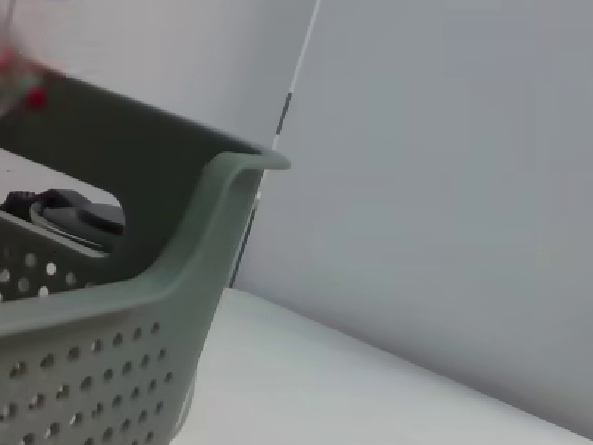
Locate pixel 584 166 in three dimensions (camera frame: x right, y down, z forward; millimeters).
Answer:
(260, -50, 800)

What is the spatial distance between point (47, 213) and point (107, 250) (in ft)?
0.170

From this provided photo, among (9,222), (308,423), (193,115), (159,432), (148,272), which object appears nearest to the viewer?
(148,272)

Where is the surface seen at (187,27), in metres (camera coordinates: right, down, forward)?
(-0.083, -0.149, 0.692)

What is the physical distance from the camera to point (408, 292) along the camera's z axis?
85.9 cm

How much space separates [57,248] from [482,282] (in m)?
0.548

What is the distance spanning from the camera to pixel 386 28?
2.799 feet

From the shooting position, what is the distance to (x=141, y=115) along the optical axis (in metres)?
0.345

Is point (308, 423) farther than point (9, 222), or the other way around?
point (308, 423)

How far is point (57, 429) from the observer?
0.737 ft

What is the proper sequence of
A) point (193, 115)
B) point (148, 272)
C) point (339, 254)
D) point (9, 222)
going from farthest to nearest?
point (339, 254)
point (193, 115)
point (9, 222)
point (148, 272)

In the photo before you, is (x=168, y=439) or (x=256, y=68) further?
(x=256, y=68)

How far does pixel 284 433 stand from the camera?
0.567 meters

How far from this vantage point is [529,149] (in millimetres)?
815

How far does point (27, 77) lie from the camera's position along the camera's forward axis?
0.363 metres

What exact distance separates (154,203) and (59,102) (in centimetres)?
5.7

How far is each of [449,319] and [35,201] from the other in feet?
1.536

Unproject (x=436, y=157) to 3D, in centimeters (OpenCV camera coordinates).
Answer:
(13.3, -6.1, 84.4)

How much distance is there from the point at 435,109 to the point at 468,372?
25.2 centimetres

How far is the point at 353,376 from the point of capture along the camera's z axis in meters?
0.734

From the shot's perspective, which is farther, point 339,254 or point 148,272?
point 339,254

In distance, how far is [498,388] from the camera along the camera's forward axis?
83.4cm

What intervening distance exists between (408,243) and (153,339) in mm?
618
